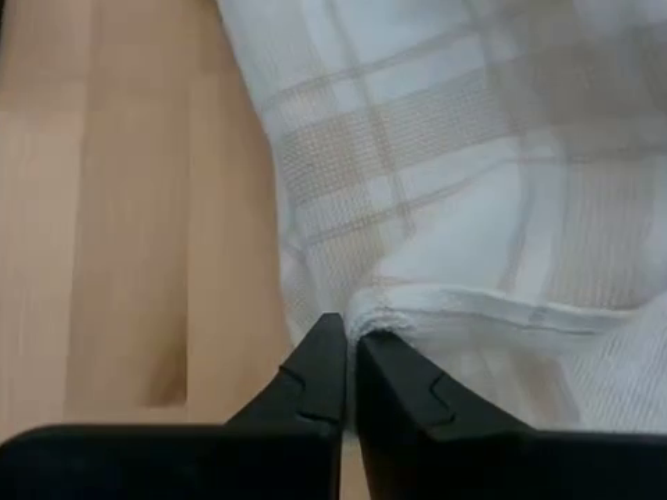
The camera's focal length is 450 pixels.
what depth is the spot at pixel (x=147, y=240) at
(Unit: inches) Looks like 6.9 in.
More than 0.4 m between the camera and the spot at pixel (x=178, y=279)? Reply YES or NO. NO.
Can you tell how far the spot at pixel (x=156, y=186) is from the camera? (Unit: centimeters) Roughly 17.9 cm from the viewpoint.
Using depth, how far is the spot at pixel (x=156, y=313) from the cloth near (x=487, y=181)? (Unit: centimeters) 13.1 cm or so.
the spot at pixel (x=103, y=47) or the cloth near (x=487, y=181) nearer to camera Pretty sure it's the cloth near (x=487, y=181).
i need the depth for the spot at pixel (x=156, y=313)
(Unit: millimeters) The depth is 169 mm.
